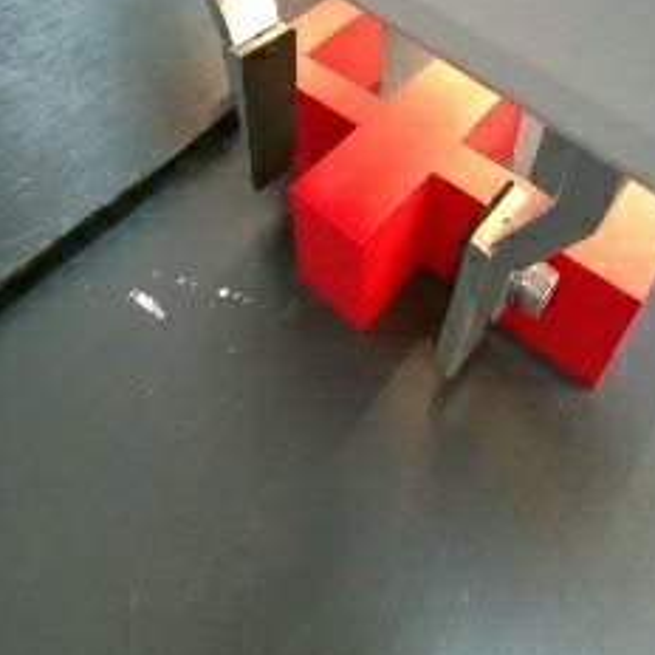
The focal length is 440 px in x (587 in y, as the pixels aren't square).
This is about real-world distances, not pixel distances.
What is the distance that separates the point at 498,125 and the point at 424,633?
134 millimetres

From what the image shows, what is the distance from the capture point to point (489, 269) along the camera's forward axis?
4.36 inches

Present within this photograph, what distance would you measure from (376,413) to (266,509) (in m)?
0.038

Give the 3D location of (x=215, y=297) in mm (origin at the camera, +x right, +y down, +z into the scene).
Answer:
(-40, -8, 159)

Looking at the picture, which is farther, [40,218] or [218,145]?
[218,145]

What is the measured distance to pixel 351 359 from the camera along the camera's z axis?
5.61 inches

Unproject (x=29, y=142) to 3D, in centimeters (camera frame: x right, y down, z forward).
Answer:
(-11.1, -5.2, 16.3)

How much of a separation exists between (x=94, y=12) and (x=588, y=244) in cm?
19.0

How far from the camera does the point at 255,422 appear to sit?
13.3 centimetres

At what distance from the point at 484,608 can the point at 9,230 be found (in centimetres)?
17.9

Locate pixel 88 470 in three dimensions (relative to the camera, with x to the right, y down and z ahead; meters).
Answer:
(-0.070, 0.031, 0.128)

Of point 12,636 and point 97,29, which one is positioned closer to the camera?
point 12,636

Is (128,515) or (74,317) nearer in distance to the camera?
(128,515)

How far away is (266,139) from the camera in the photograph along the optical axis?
0.142m

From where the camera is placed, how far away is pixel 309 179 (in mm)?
140

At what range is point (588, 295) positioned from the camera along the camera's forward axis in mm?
119

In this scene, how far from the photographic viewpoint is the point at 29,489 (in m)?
0.126

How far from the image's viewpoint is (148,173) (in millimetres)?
182

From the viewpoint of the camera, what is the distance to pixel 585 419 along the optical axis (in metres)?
0.128

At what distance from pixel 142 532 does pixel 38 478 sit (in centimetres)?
3.7

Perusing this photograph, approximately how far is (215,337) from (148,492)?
0.044 m

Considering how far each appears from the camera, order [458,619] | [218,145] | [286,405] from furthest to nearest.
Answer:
1. [218,145]
2. [286,405]
3. [458,619]

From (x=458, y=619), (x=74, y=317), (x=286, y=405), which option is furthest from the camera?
(x=74, y=317)
